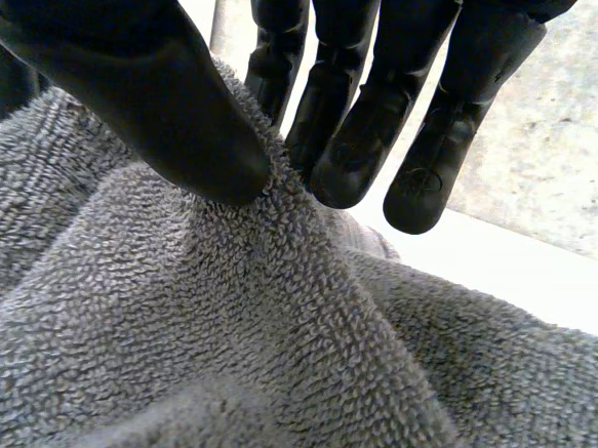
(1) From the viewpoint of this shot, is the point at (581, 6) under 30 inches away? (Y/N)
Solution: Y
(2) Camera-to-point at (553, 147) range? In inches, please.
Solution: about 22.1 inches
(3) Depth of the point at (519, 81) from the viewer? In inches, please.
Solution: about 22.6 inches
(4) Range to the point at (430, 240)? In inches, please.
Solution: about 18.3 inches
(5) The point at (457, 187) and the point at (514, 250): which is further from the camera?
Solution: the point at (457, 187)
